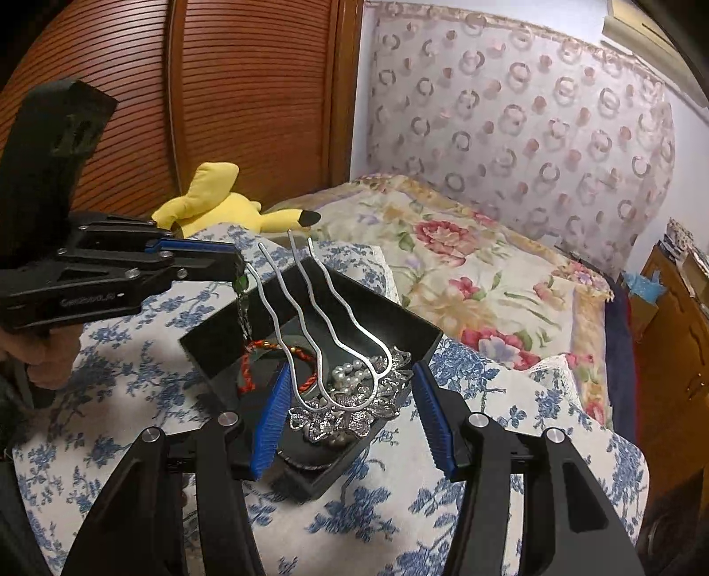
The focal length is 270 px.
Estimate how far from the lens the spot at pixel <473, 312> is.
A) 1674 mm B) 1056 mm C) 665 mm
C
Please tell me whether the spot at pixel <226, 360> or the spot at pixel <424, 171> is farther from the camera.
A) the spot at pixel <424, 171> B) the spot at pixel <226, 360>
A
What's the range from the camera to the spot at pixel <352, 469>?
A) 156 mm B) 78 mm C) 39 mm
A
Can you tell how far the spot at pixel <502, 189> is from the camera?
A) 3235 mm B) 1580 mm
B
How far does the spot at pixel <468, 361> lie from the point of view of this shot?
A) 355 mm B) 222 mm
B
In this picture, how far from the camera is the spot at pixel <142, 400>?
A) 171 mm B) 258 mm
A
